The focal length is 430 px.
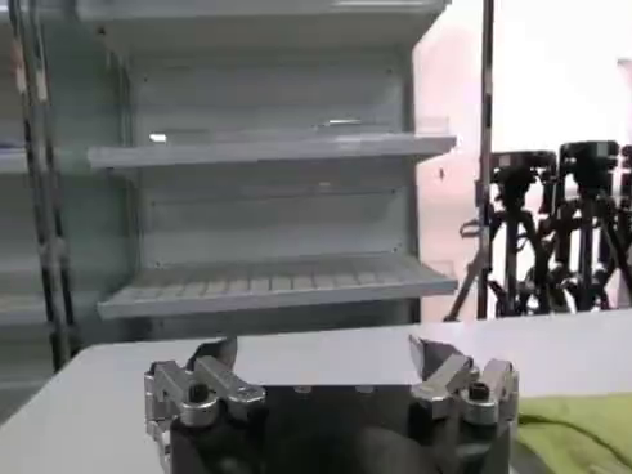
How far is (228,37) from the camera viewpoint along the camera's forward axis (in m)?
1.155

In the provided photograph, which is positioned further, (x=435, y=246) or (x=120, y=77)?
(x=435, y=246)

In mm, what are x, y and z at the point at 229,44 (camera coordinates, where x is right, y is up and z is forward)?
(-249, 551, 1212)

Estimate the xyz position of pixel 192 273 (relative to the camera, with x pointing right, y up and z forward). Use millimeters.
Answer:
(-370, -110, 1254)

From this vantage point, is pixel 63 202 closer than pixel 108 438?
No

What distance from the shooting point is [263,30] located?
1.113 meters

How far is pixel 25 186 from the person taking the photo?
129.3 centimetres

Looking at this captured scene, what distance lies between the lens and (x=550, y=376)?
468mm

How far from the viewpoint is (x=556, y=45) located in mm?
1655

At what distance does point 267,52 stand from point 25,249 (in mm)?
995

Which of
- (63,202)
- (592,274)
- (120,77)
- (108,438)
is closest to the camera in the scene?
(108,438)

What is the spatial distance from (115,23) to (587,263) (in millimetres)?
1457

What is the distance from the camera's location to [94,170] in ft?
3.476

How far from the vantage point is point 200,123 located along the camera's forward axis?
4.425ft

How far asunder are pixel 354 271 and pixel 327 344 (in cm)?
66.8

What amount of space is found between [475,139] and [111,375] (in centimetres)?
143.8

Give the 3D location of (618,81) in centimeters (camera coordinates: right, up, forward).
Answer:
(119.2, 61.2, 171.9)

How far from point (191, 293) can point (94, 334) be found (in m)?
0.244

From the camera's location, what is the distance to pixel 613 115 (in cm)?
173.6

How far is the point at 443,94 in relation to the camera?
1.529 metres

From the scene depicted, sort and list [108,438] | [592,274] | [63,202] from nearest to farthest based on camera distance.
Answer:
[108,438] < [63,202] < [592,274]

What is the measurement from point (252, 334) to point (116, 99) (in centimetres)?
83.7

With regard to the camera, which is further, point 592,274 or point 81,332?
point 592,274
